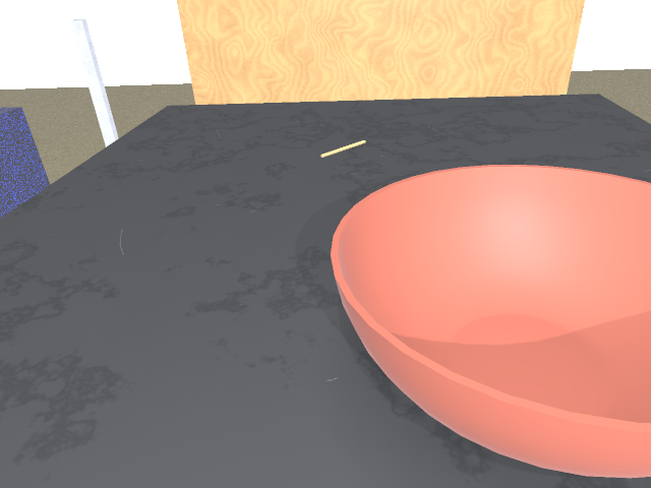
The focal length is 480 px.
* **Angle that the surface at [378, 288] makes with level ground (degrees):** 58
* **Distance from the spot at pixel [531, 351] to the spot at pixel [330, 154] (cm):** 32.3
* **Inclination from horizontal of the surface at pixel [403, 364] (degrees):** 79
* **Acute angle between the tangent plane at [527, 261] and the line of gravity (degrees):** 42
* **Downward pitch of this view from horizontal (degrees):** 30
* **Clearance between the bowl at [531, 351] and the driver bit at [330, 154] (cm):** 24.2
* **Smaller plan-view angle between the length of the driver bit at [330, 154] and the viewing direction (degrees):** 51
